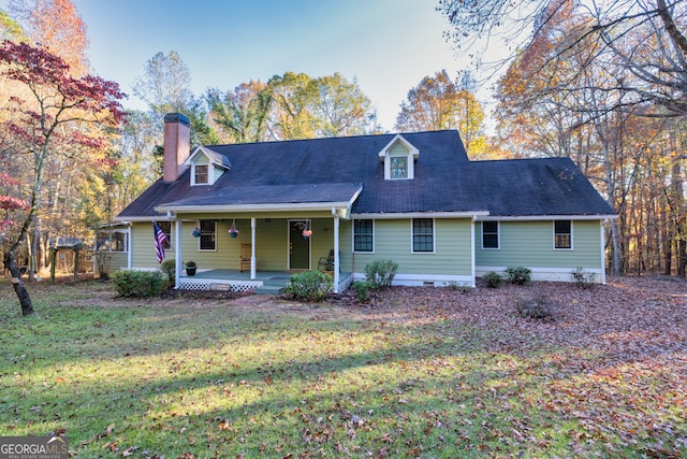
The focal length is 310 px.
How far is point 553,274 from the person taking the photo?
1239cm

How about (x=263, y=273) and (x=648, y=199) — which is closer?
(x=263, y=273)

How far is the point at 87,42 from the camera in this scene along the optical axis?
16.3 metres

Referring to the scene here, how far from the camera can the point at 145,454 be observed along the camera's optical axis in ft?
9.11

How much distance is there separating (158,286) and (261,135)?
715 inches

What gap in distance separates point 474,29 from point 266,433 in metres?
5.80

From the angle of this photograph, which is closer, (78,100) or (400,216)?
(78,100)

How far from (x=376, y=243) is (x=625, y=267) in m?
17.7

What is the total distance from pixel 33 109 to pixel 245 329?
44.9 feet

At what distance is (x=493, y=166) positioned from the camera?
51.2 ft

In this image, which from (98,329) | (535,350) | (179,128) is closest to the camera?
(535,350)

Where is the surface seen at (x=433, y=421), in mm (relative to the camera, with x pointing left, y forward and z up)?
(-944, 3301, -2023)

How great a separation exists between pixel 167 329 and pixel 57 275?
51.5 ft

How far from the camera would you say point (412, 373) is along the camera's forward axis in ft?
14.6

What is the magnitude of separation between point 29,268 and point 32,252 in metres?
1.47

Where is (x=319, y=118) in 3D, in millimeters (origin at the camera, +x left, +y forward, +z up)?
(1981, 25719, 9069)

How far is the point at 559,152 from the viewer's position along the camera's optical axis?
20.8 meters

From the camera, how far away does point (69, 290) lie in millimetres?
12000

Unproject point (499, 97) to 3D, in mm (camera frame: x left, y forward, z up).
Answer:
(-2786, 5594, 2355)

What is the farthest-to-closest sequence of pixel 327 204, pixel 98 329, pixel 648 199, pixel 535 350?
1. pixel 648 199
2. pixel 327 204
3. pixel 98 329
4. pixel 535 350

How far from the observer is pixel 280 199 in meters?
10.6

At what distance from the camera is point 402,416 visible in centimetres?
338

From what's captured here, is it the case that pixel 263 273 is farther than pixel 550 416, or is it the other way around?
pixel 263 273
